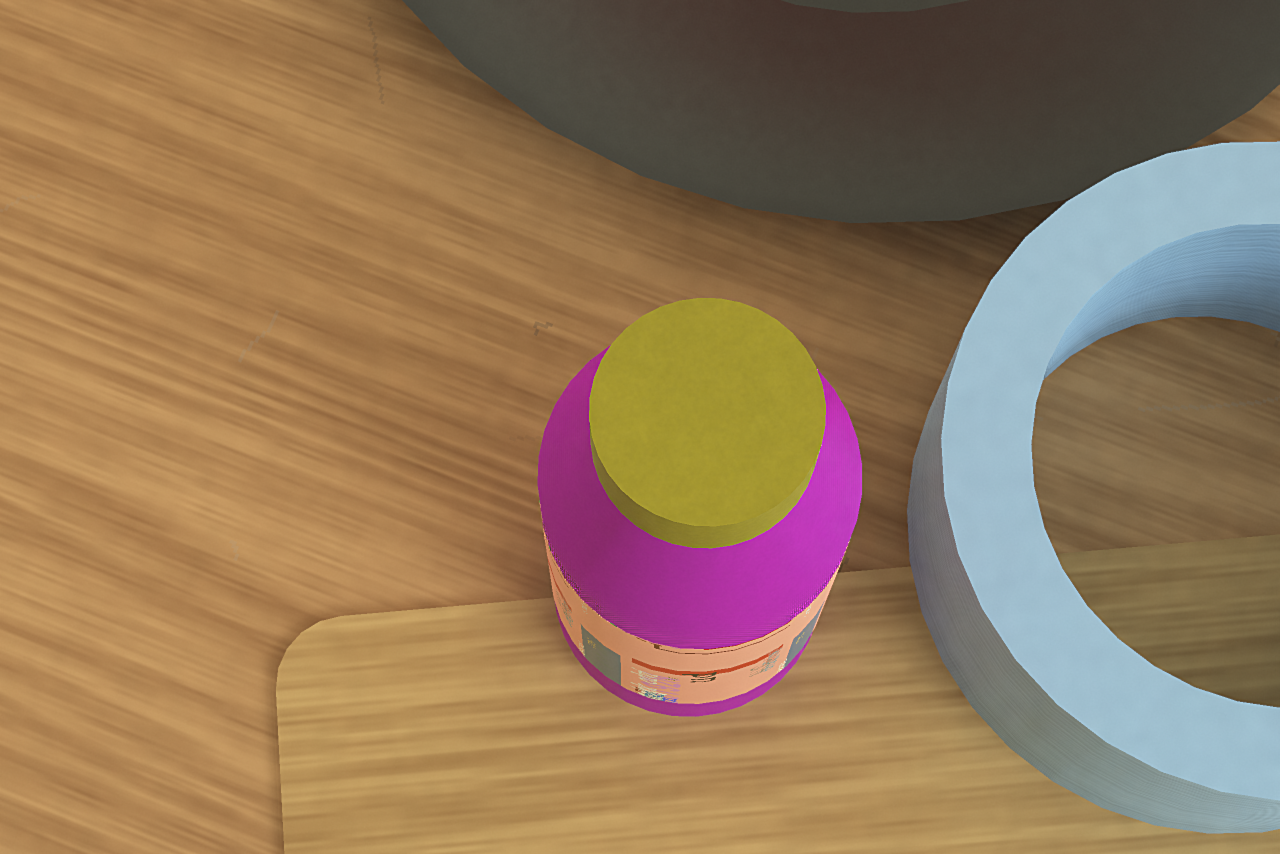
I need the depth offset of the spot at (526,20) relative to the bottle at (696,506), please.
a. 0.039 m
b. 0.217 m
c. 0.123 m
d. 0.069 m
c.
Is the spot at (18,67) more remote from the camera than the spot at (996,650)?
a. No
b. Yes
b.
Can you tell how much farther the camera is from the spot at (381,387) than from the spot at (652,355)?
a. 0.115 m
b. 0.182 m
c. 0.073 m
a.
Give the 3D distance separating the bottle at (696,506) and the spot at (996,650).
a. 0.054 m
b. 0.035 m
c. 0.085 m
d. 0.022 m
c.
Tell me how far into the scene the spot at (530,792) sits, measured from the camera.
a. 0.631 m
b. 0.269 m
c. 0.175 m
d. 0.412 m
d.
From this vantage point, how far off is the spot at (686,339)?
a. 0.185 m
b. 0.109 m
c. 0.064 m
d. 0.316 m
d.
